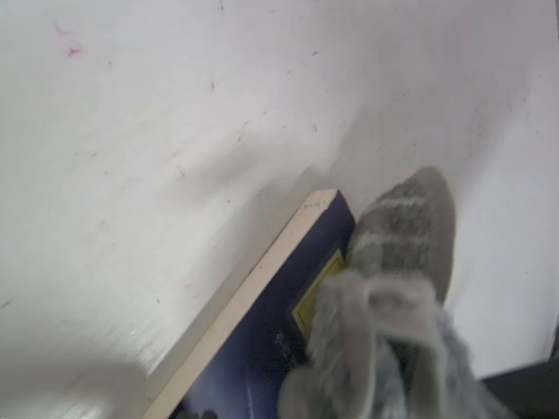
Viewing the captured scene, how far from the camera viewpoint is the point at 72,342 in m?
0.079

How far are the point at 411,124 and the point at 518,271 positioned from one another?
0.224 metres

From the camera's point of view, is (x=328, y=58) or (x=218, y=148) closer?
(x=218, y=148)

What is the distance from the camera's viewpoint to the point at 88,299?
82 mm

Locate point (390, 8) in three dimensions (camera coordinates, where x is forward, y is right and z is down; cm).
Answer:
(19.7, 5.0, -9.0)

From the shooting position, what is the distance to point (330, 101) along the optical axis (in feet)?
0.516

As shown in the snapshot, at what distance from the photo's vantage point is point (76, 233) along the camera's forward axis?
0.079 m

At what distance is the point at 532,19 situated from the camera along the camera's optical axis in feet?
1.313

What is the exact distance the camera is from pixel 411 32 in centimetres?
21.4

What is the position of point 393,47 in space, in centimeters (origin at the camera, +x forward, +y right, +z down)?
(19.9, 5.2, -7.3)

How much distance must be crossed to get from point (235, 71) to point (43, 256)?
77mm

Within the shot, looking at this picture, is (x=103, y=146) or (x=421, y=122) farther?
(x=421, y=122)

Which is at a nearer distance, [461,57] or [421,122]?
[421,122]

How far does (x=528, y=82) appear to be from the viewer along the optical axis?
393 mm

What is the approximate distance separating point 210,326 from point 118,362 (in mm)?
30

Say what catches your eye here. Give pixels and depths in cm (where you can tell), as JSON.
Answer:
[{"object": "cloth", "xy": [375, 352]}, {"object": "cover", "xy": [254, 346], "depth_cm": 11.3}]

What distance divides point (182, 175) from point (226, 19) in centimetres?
4.9

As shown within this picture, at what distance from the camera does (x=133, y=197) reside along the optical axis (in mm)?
90
